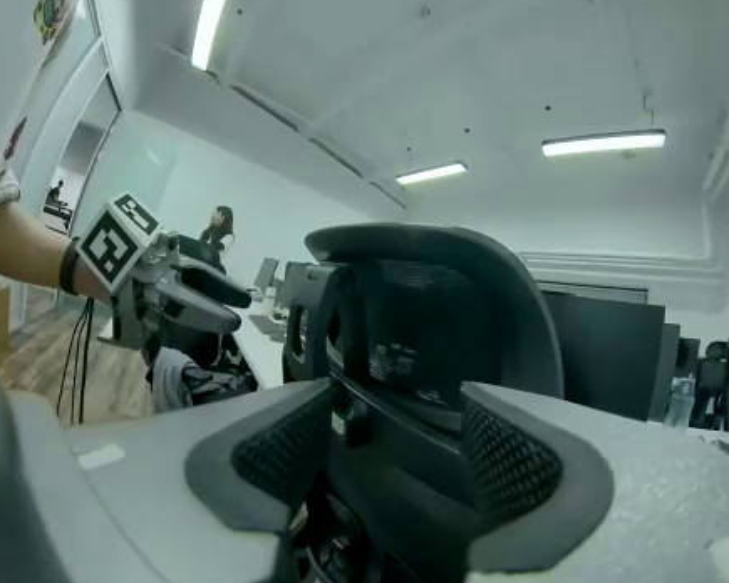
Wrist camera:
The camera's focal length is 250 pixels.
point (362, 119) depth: 3.04 metres
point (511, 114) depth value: 2.07 metres
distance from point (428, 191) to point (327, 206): 1.93 metres
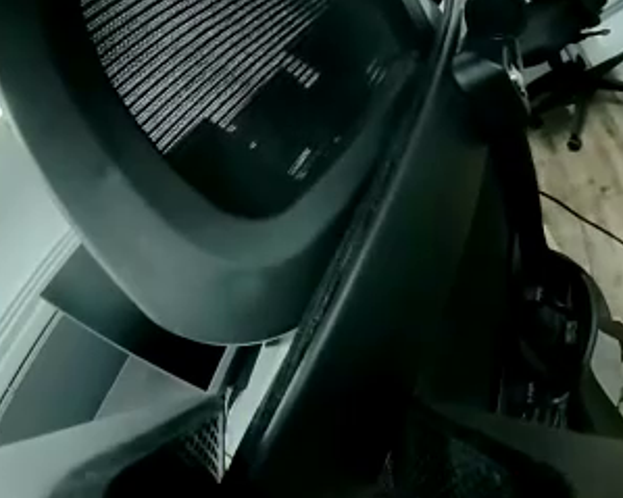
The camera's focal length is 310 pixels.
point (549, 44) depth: 0.85 metres
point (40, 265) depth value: 2.28 metres
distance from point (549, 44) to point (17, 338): 4.08 metres
